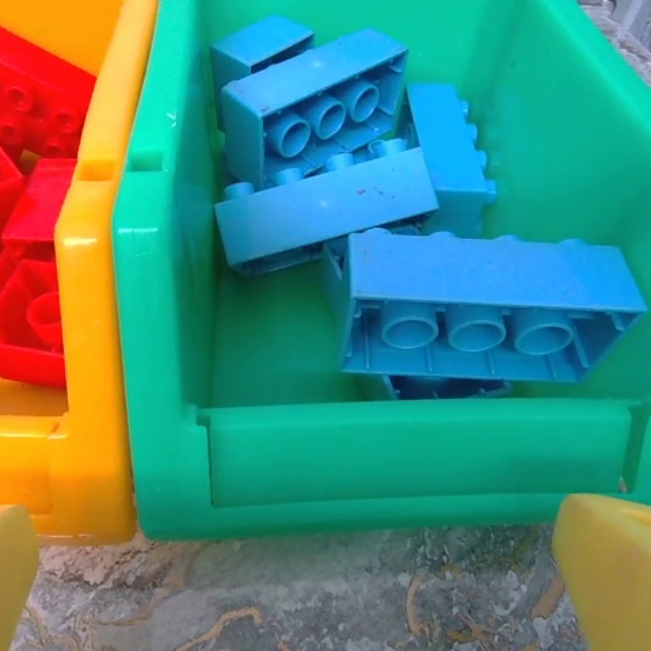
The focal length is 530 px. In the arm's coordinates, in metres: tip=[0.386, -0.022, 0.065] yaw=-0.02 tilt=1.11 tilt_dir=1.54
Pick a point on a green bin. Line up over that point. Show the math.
Green bin: at (396, 463)
Where the gripper would land: (292, 589)
Gap right in the image ~ 0.022 m
Gap up in the image ~ 0.015 m
Image right, in the arm's axes = (cos(yaw), sin(yaw)) = (cos(-0.02), sin(-0.02)) = (1.000, -0.020)
Image up, in the arm's axes = (-sin(yaw), cos(yaw)) = (0.020, 1.000)
Move = gap right * image right + gap up * image up = 0.022 * (1.000, -0.020) + 0.015 * (0.020, 1.000) = (0.022, 0.015) m
Target = tip + move = (0.386, -0.022) + (0.022, 0.015) = (0.408, -0.007) m
Distance to move = sqrt(0.022**2 + 0.015**2) = 0.027 m
Lined up already (within 0.02 m)? 0.027 >= 0.02, so no
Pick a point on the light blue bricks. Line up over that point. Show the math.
Light blue bricks: at (490, 305)
Where the gripper would land: (292, 589)
Gap right in the image ~ 0.044 m
Gap up in the image ~ 0.044 m
Image right, in the arm's axes = (cos(yaw), sin(yaw)) = (cos(-0.02), sin(-0.02)) = (1.000, -0.020)
Image up, in the arm's axes = (-sin(yaw), cos(yaw)) = (0.020, 1.000)
Move = gap right * image right + gap up * image up = 0.044 * (1.000, -0.020) + 0.044 * (0.020, 1.000) = (0.045, 0.043) m
Target = tip + move = (0.386, -0.022) + (0.045, 0.043) = (0.431, 0.021) m
Distance to move = sqrt(0.045**2 + 0.043**2) = 0.062 m
Lined up already (within 0.02 m)? 0.062 >= 0.02, so no
